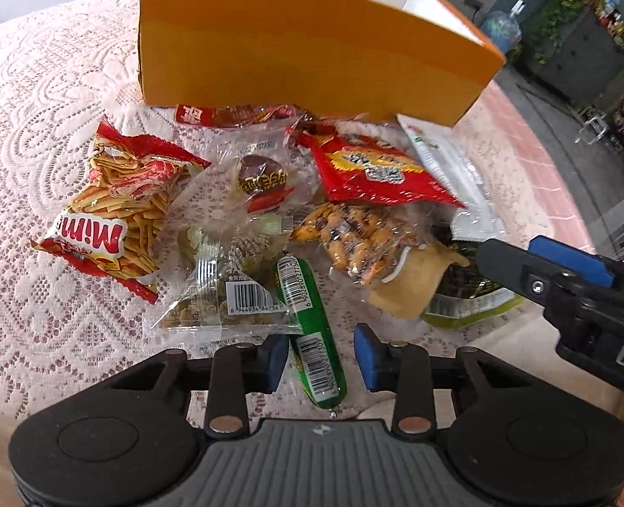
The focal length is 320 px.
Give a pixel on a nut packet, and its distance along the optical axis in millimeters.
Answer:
(363, 239), 182 millimeters

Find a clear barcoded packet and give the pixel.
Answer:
(230, 299)

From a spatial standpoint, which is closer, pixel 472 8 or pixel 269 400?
pixel 269 400

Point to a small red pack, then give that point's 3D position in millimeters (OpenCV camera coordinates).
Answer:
[234,116], at (-54, -94, 202)

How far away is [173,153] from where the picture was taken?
0.160 m

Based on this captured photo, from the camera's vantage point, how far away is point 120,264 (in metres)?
0.135

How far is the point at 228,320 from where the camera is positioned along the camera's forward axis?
5.58 inches

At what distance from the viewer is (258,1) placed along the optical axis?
0.152m

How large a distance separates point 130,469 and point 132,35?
1.286ft

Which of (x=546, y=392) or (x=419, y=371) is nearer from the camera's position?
(x=546, y=392)

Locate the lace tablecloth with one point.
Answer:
(41,97)

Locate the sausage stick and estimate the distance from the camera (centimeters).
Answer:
(316, 342), 15.6 centimeters

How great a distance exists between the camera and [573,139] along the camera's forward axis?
68.02 inches

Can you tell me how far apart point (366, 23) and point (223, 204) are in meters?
0.158

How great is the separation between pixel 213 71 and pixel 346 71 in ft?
0.328

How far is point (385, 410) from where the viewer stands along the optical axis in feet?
0.546

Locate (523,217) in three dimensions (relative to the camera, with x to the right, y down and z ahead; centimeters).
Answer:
(23.0, -4.0, 29.4)

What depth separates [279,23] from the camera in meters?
0.171

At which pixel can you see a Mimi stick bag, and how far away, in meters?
(118, 209), 0.131 meters

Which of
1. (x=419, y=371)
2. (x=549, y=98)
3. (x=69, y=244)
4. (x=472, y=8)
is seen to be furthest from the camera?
(x=549, y=98)

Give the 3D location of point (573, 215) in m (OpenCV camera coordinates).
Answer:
(0.372, -0.055, 0.344)

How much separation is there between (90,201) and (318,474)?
0.150 meters

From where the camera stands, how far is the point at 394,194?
0.175 meters
